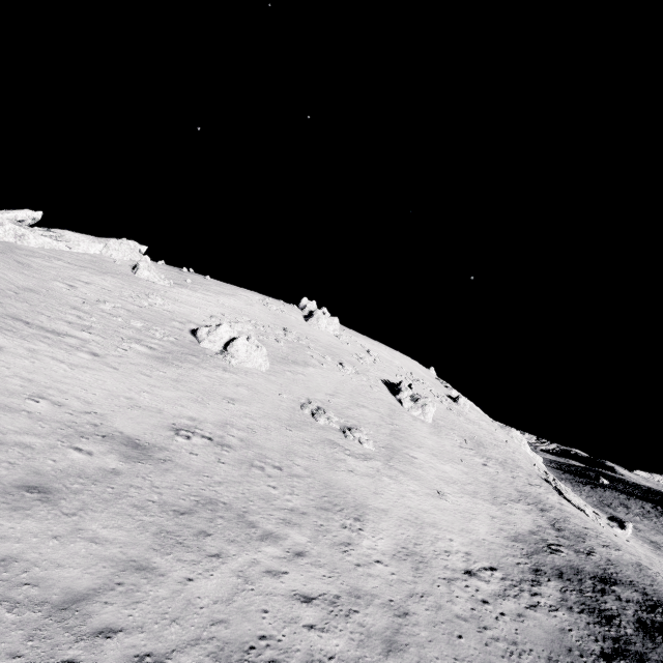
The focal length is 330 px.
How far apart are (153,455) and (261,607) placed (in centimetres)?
779

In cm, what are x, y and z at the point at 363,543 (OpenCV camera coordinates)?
(148, 990, 1549)

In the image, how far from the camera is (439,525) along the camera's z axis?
20.6 meters

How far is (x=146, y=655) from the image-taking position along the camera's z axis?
760 cm

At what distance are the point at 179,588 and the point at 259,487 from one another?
20.9 ft

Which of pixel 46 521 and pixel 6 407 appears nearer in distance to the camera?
pixel 46 521

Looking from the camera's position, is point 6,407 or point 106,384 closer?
point 6,407

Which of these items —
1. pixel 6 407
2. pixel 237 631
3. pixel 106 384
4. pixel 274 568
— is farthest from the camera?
pixel 106 384

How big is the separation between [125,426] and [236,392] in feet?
31.4

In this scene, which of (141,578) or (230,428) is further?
(230,428)

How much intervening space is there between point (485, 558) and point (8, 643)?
68.5 feet

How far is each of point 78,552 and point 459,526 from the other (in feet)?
68.3

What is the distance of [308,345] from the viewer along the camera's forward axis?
45625mm

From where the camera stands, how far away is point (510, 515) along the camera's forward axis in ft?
87.7

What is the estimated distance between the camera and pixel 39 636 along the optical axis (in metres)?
7.11

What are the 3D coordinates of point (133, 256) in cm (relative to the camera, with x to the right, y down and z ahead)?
(-2998, -1135, 5009)

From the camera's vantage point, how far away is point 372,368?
52281 mm

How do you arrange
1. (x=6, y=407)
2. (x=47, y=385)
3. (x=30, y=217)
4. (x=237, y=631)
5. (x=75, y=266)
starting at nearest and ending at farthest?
(x=237, y=631) → (x=6, y=407) → (x=47, y=385) → (x=75, y=266) → (x=30, y=217)

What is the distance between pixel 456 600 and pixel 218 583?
10.6 meters

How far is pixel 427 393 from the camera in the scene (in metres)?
59.2

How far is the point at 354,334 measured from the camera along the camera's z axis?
6775 centimetres

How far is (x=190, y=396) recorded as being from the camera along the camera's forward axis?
69.0ft

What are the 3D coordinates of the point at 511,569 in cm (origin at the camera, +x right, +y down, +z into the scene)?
(1027, 1358, 1894)
